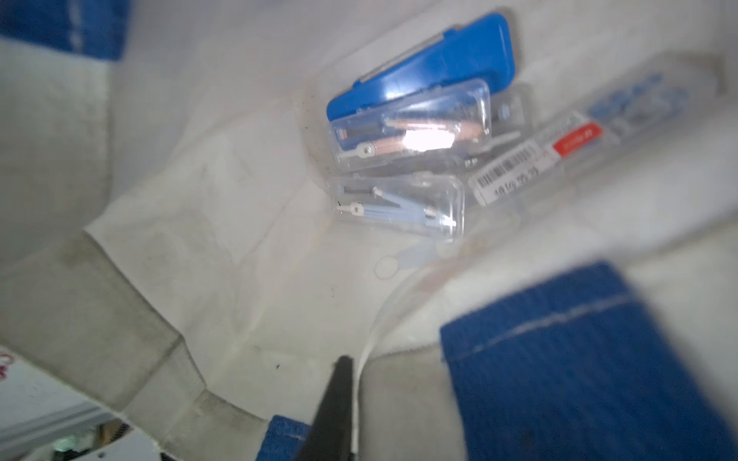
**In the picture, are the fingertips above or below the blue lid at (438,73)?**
below

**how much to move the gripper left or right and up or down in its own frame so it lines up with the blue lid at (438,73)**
5.1 centimeters right / 9.7 centimeters up

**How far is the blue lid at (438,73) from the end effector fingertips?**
18.5 centimeters

